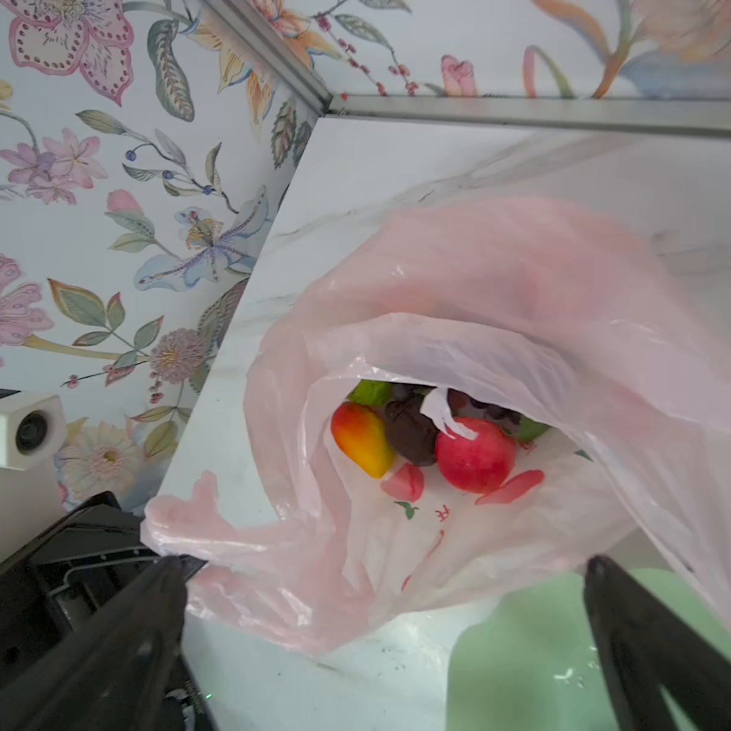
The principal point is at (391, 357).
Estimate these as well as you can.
Compute the offset of the red apple from the fingertips (where they meet when closed) in the camera frame, x right, y down, z forward, in centimeters. (7.5, 2.5, 21.6)
With the camera at the origin and axes x right, y down, z forward, what are the coordinates of the orange-yellow mango in centimeters? (-1.8, 8.4, 39.8)
